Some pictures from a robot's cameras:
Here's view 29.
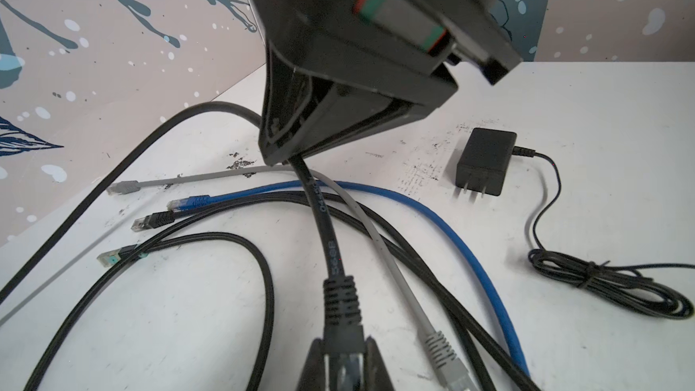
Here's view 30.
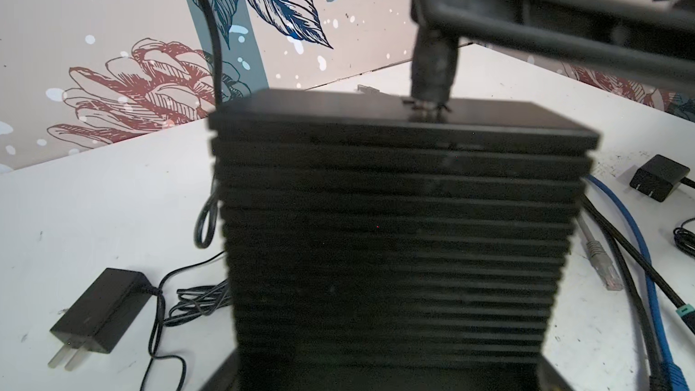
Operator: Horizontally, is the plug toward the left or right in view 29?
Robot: right
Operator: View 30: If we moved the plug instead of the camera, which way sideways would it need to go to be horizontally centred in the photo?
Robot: right
